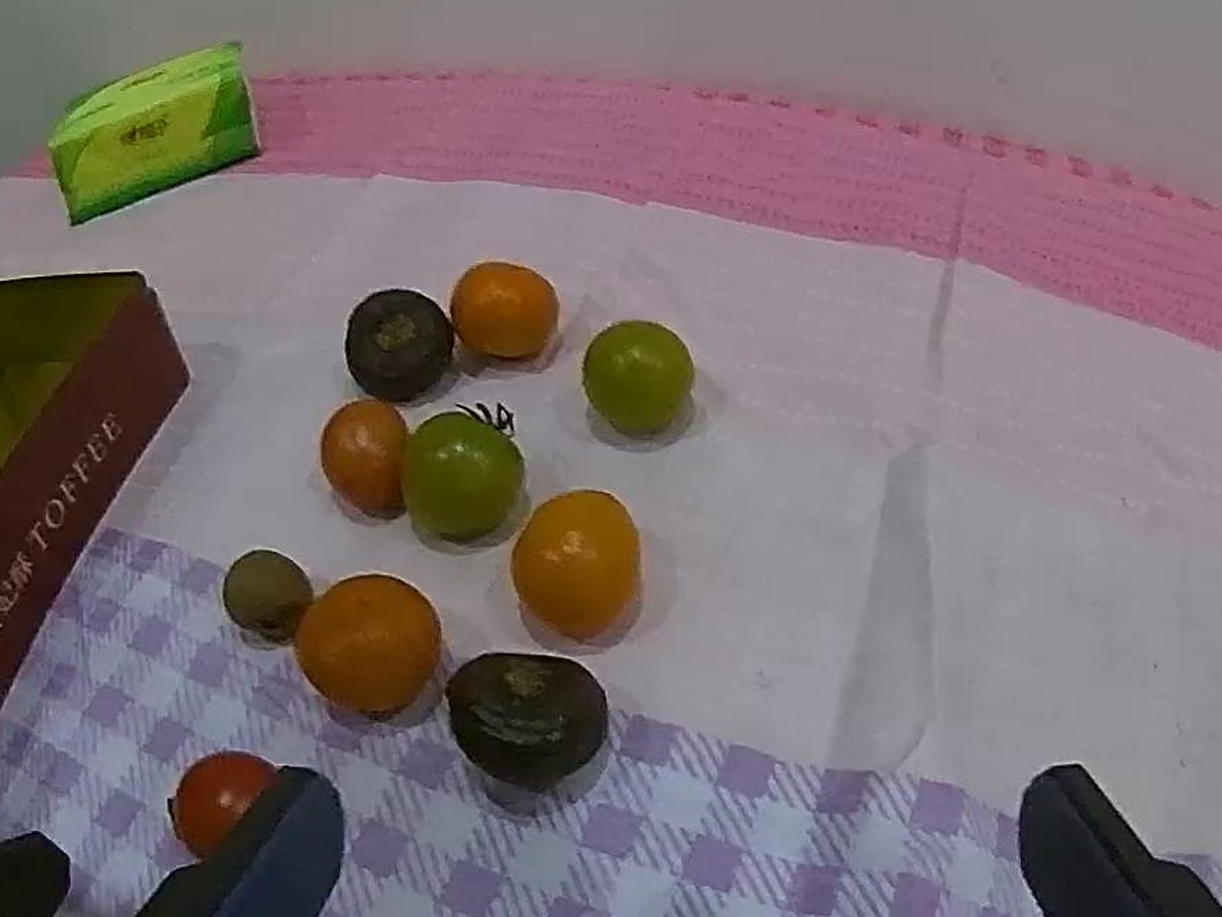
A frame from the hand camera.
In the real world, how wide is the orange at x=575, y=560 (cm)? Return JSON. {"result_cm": 3}
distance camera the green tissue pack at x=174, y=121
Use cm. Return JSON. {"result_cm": 40}
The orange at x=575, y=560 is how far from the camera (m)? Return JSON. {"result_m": 0.22}
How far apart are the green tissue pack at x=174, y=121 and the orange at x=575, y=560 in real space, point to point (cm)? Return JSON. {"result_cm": 41}
